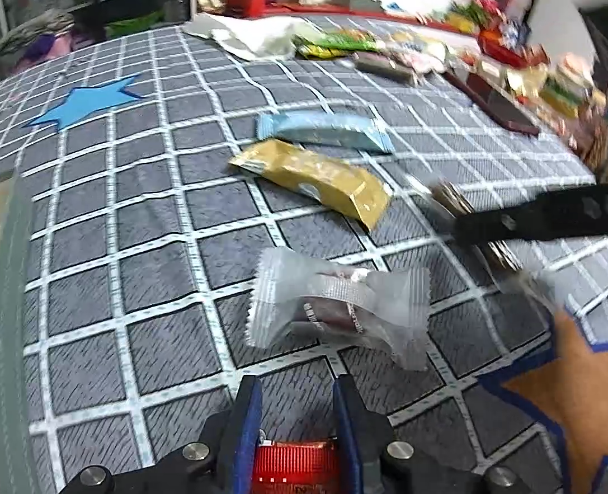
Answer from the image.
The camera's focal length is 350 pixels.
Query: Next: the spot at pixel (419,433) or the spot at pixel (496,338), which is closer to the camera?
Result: the spot at pixel (419,433)
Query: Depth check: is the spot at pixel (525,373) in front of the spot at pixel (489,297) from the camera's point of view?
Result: yep
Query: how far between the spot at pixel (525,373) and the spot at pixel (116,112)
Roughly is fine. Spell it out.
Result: thirty-three centimetres
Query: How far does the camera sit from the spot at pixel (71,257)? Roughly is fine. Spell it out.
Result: fifteen centimetres
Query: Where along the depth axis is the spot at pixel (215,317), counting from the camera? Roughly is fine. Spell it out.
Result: fourteen centimetres
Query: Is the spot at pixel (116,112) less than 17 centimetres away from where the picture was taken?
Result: nope
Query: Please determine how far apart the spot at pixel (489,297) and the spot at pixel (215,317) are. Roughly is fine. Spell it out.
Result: fourteen centimetres
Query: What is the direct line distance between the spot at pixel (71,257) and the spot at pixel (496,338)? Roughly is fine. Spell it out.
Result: twenty-two centimetres
